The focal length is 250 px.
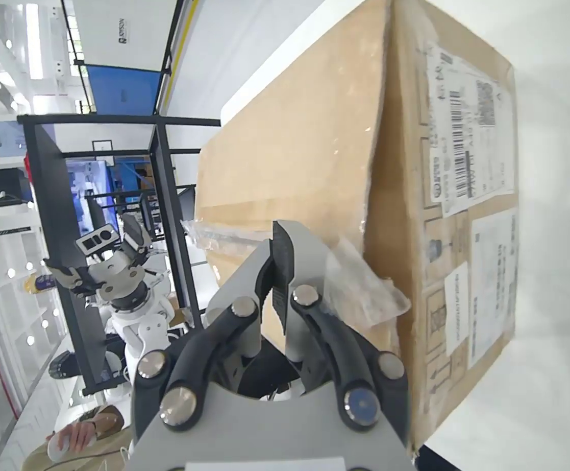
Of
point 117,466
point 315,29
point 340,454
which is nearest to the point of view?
point 340,454

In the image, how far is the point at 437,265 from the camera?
124 millimetres

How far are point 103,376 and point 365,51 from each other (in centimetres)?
97.7

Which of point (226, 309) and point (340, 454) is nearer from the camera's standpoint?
point (340, 454)

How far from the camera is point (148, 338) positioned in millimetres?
450

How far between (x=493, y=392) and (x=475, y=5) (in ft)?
1.18

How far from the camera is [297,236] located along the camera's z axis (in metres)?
0.10

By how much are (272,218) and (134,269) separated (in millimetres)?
317

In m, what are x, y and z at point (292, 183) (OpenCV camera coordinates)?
(0.004, -0.029, 0.148)

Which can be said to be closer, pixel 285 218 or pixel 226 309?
pixel 226 309

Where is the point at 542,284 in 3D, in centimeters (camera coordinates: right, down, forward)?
(21.2, 4.1, 19.2)

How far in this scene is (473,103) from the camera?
134 mm

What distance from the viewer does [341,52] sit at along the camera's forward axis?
0.12 metres

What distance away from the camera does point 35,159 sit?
0.58 m

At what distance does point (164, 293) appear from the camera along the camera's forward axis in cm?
49.7

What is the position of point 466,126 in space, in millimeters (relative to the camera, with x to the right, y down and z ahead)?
(101, -59, 130)

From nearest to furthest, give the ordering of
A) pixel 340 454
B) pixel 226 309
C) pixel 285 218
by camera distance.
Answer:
pixel 340 454
pixel 226 309
pixel 285 218

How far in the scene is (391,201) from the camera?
0.380ft

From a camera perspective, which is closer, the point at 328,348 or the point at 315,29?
the point at 328,348

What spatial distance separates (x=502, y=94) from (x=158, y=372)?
24.8 centimetres

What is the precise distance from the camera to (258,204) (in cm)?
18.6

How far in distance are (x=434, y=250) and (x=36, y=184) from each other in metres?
0.86

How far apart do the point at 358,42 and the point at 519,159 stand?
6.94 inches
